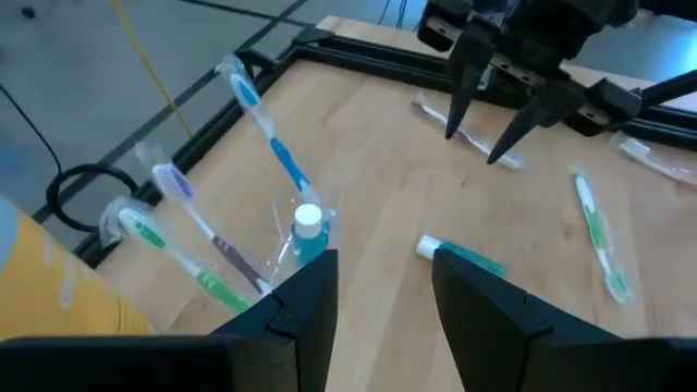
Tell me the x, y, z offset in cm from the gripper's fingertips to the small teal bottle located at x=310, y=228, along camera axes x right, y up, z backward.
(-4.4, -0.4, -18.4)
